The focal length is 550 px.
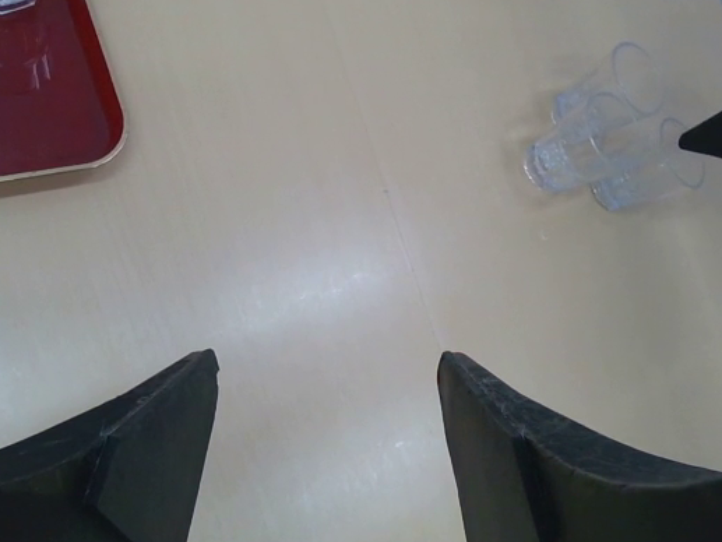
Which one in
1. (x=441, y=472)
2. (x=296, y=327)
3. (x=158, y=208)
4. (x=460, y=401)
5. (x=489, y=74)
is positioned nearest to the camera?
(x=460, y=401)

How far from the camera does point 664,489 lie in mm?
45

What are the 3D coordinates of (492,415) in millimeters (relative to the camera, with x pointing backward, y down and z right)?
(-97, 26, 23)

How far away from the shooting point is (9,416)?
252 mm

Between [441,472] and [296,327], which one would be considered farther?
[441,472]

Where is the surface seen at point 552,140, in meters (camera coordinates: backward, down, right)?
(-0.474, -0.111, 0.163)

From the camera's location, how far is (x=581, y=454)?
77 millimetres

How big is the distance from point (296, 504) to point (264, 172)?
0.20 metres

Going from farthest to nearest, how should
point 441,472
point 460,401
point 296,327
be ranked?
point 441,472
point 296,327
point 460,401

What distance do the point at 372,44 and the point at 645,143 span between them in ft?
0.99

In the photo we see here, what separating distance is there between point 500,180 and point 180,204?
0.26 m

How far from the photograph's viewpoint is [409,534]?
0.34 metres

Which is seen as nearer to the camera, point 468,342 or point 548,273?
point 468,342

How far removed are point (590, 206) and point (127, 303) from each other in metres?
0.40

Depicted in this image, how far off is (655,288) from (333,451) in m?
0.37

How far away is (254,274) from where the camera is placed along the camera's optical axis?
0.33m

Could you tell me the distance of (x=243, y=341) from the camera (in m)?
0.32

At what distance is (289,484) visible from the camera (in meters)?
0.31

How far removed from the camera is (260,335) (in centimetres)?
32.2

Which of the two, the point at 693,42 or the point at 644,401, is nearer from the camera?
the point at 644,401

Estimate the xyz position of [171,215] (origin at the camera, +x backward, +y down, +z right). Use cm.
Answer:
(-31.3, -3.1, -10.9)

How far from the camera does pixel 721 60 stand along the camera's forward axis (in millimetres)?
682

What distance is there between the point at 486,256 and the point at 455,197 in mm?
51
